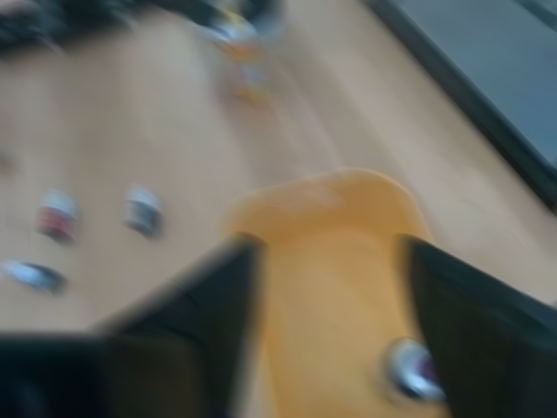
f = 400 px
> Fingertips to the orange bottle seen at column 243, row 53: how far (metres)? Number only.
0.351
